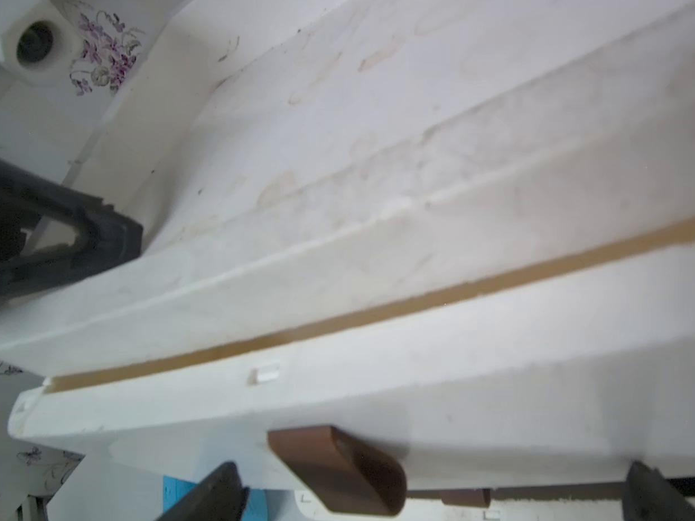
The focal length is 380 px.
Checking: how far is the surface at [619, 490] from my camera right now? I need it in cm.
Answer: 14.2 cm
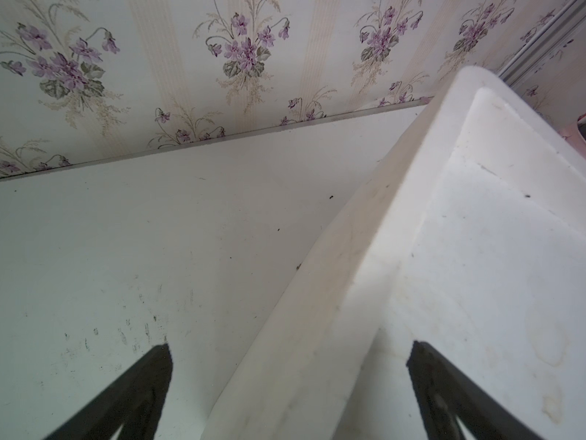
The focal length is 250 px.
Checking: how far is the surface at [579, 250] from my camera right now? I need it in cm.
Answer: 16.3 cm
